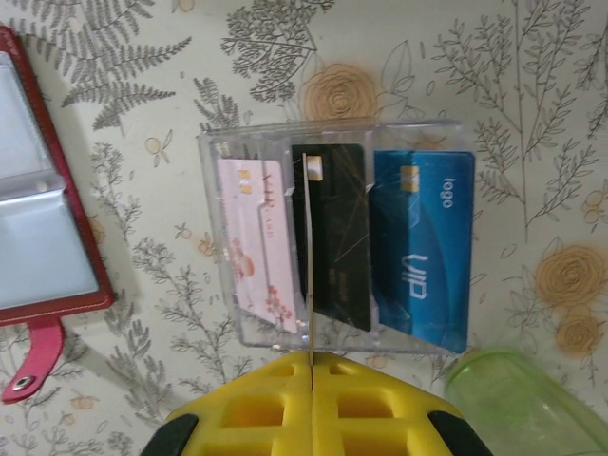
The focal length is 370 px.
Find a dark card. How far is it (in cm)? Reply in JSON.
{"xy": [334, 165], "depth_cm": 15.7}
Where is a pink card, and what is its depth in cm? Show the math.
Pixel: (252, 182)
Edges: (248, 160), (269, 321)
Apparent size = √((269 - 248)² + (321 - 160)²) = 162 px
True size ≈ 8.4 cm
Depth = focal length × true size / apparent size = 370 × 8.4 / 162 = 19.2 cm
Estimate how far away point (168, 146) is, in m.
0.202
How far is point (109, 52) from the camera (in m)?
0.189
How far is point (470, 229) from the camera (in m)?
0.142
